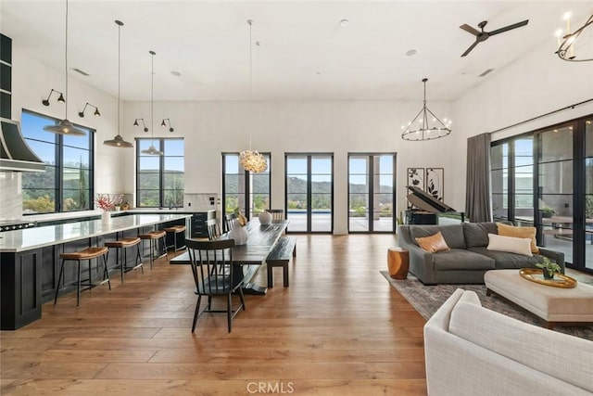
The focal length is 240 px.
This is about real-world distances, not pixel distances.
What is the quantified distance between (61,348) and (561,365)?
3.41m

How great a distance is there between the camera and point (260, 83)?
645 centimetres

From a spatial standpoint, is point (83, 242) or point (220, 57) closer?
point (83, 242)

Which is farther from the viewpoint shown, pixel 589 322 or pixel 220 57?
pixel 220 57

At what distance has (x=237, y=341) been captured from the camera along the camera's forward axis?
2264mm

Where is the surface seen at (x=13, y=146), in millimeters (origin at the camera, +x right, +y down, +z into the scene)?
(-4606, -829, 3984)

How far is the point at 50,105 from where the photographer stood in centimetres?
536

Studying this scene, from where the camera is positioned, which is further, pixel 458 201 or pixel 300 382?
pixel 458 201

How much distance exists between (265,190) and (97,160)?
4.69 m

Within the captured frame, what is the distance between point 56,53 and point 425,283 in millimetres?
7987

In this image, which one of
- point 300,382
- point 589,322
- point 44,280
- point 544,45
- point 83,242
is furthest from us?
point 544,45

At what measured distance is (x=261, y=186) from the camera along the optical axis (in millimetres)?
7934

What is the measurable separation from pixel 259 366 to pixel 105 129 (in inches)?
310

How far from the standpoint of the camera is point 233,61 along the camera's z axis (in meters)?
5.33

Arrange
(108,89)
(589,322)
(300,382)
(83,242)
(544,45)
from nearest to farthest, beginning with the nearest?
(300,382) → (589,322) → (83,242) → (544,45) → (108,89)

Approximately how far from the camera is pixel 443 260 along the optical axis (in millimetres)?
3490

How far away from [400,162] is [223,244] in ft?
22.6

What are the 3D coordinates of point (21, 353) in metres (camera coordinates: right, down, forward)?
(-2.36, 1.34, 2.10)

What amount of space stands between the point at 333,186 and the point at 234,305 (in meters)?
5.50

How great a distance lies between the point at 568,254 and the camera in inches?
173

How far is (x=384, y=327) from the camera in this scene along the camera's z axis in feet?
8.17

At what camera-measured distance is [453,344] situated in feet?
3.67

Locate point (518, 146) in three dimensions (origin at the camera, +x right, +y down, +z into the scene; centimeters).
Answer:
(496, -114, 548)
